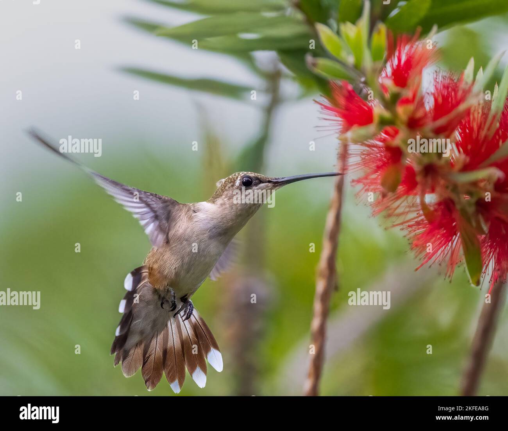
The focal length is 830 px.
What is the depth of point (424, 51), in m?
0.177
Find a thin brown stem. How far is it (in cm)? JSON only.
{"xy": [326, 280], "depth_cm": 22.2}
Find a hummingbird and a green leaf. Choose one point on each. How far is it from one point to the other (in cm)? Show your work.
Hummingbird: pixel (179, 272), depth: about 24.0 cm
Green leaf: pixel (229, 25), depth: about 21.4 cm
Offset in the image plane: about 6.7 cm
Depth offset = 24.0 - 21.4 = 2.6 cm
Total distance = sqrt(offset in the image plane^2 + depth offset^2) = sqrt(6.7^2 + 2.6^2) = 7.2 cm
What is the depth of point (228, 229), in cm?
23.4
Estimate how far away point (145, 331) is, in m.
0.248
